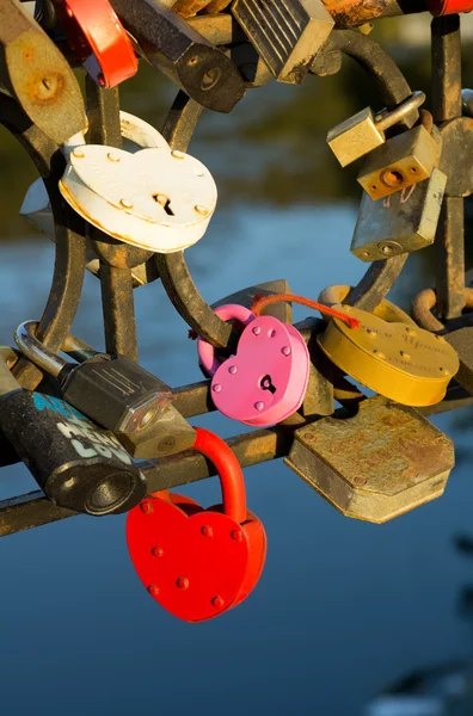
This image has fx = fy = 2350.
How much is the width of the brass padlock located at (374, 460)?
Options: 0.3 feet | 0.5 feet | 0.2 feet | 0.1 feet
Answer:
0.3 feet
Determine whether the red padlock located at (198, 542) is narrower than 0.2 feet.
Options: No | Yes
Answer:
No
From this vantage point, how far off is the red padlock located at (198, 542)?
Options: 3.9 feet | 2.6 feet
Answer:
3.9 feet
What's the physical length of the black padlock located at (115, 395)?
Answer:
0.3 feet
